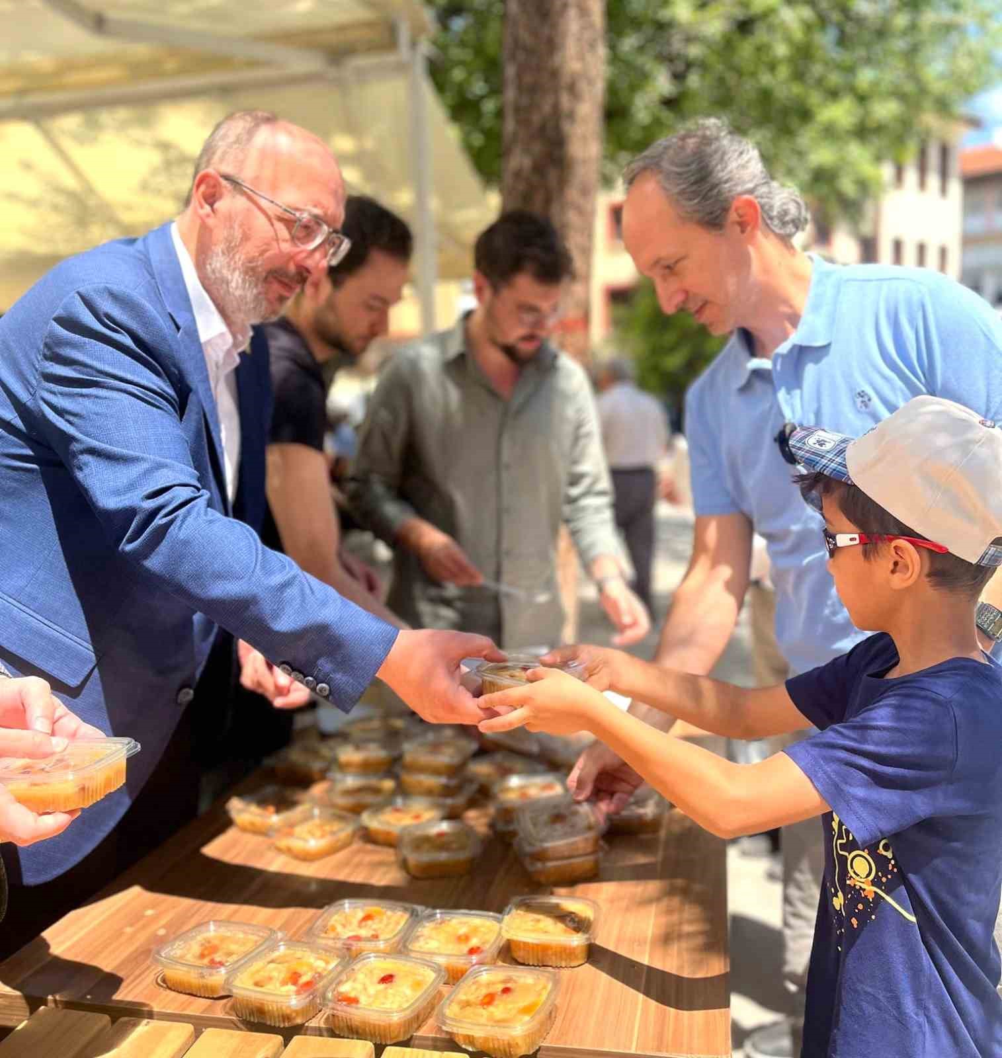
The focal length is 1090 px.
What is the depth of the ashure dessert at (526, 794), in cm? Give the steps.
Edge pixels: (492, 824), (559, 778)
Real size ≈ 19.3 cm
Size in pixels = √((559 − 492)² + (824 − 778)²) = 81 px
Distance from the camera = focal length × real size / size in pixels = 1090 × 19.3 / 81 = 259.7 cm
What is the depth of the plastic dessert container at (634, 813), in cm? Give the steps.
Edge pixels: (608, 816), (665, 816)
Real size ≈ 12.5 cm
Size in pixels = 665 − 608 = 57 px
Distance from the camera = focal length × real size / size in pixels = 1090 × 12.5 / 57 = 239.0 cm
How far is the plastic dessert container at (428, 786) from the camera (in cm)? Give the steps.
Edge pixels: (399, 783), (462, 787)
Real size ≈ 15.1 cm
Size in pixels = √((462 − 399)² + (787 − 783)²) = 63 px
Distance from the camera = focal length × real size / size in pixels = 1090 × 15.1 / 63 = 261.3 cm
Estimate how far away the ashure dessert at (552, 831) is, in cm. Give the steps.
Edge pixels: (514, 828), (602, 828)
Real size ≈ 18.3 cm
Size in pixels = 602 − 514 = 88 px
Distance from the camera = focal length × real size / size in pixels = 1090 × 18.3 / 88 = 226.7 cm
